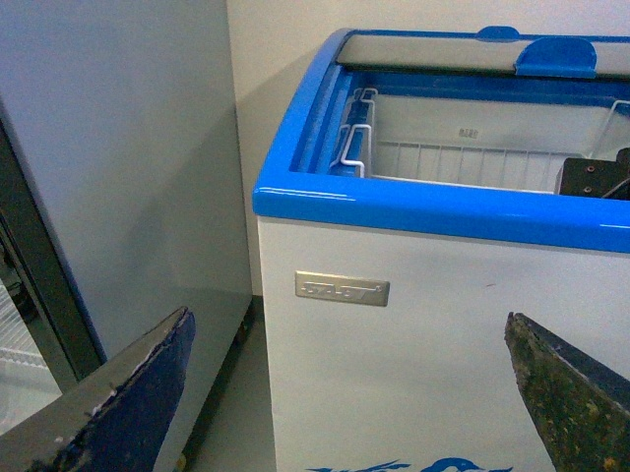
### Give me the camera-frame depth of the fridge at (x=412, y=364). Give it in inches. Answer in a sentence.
The fridge at (x=412, y=364) appears at a camera distance of 13.1 inches.

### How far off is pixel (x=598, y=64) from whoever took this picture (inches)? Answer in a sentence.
The estimated depth of pixel (x=598, y=64) from the camera is 17.8 inches.

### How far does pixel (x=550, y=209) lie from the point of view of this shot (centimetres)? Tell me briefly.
The distance between the lens and pixel (x=550, y=209) is 25.0 centimetres.

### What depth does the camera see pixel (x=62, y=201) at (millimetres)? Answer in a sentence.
From the viewpoint of this photo, pixel (x=62, y=201) is 409 millimetres away.

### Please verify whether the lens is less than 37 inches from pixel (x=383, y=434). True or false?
True.

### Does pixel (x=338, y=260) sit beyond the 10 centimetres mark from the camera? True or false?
True.

